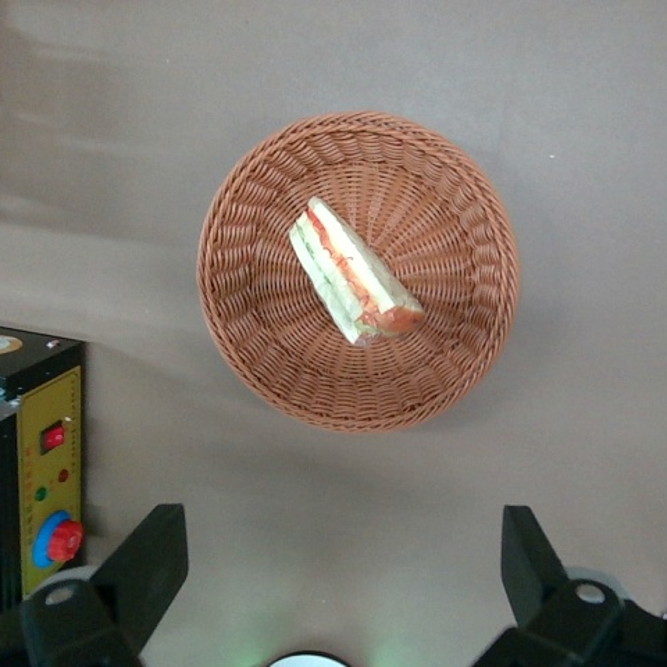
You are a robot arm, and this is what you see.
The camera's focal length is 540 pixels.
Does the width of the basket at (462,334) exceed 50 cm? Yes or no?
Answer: No.
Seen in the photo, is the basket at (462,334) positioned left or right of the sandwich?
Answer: Right.
